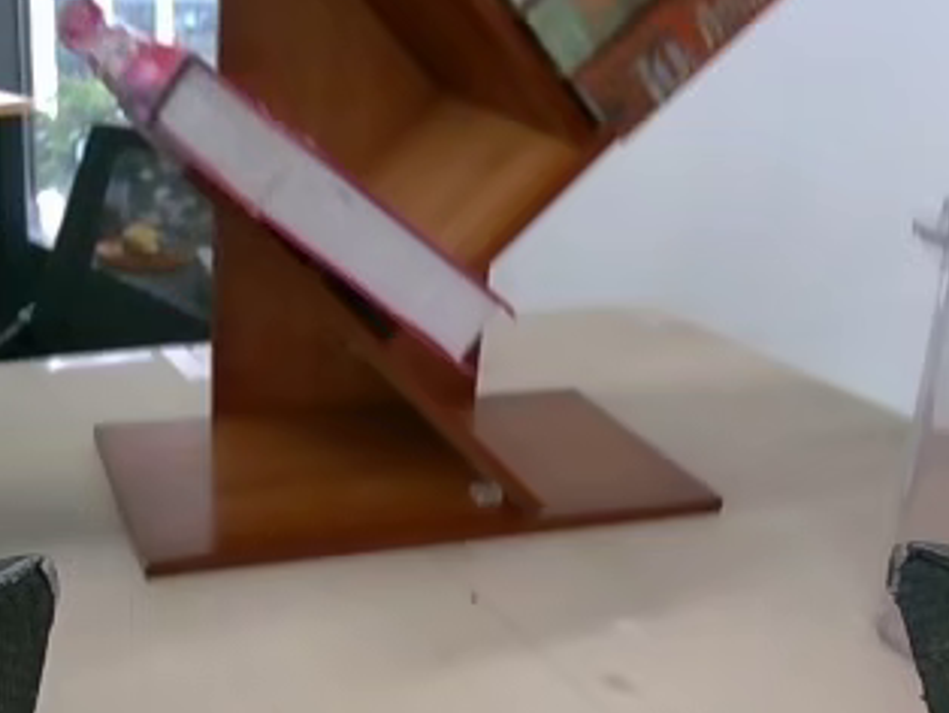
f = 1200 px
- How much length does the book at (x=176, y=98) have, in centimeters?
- Approximately 19.6 centimeters
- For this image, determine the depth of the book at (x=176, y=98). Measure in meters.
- Approximately 0.414 meters
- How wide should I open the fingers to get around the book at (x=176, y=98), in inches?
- Approximately 1.2 inches
